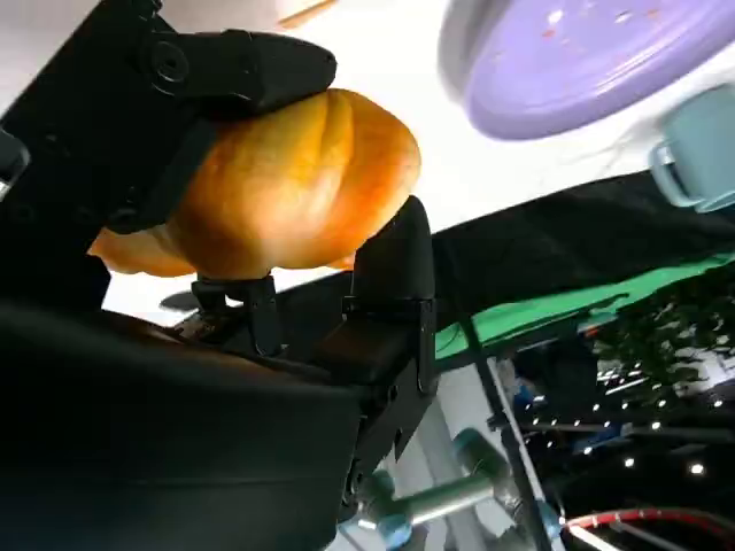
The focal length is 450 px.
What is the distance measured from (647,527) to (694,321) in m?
2.60

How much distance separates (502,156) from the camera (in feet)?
1.29

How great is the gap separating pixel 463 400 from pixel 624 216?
51.51 inches

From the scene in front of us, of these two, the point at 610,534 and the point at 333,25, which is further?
the point at 610,534

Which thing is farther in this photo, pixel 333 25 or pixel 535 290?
pixel 535 290

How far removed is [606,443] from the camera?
5.32 m

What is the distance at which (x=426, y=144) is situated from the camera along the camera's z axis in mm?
332

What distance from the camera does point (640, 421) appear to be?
5173 millimetres

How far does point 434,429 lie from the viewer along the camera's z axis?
184.4cm

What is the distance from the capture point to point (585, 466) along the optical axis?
520.3 cm

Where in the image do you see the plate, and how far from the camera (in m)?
(575, 69), 0.286 m

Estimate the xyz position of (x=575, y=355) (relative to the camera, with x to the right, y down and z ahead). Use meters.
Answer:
(1.376, 0.500, 2.966)

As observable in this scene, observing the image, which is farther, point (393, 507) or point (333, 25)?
point (393, 507)

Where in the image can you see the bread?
(287, 183)

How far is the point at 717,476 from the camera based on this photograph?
4.62 metres

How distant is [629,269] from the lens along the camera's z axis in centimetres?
81.6

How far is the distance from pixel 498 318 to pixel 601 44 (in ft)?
2.15

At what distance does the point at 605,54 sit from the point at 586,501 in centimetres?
584.2

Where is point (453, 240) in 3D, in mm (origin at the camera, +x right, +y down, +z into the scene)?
(158, -74, 839)
